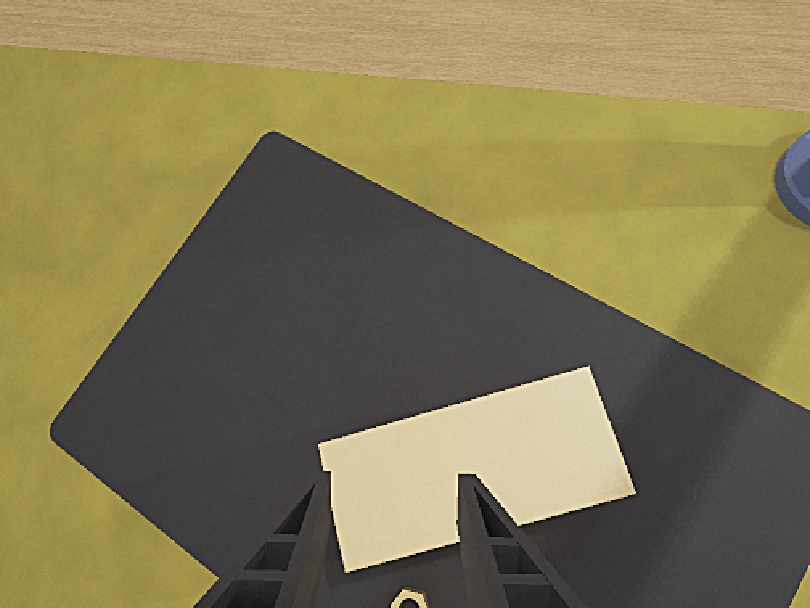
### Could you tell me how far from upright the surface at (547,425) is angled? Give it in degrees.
90°

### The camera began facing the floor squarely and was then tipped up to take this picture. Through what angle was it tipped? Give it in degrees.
19°

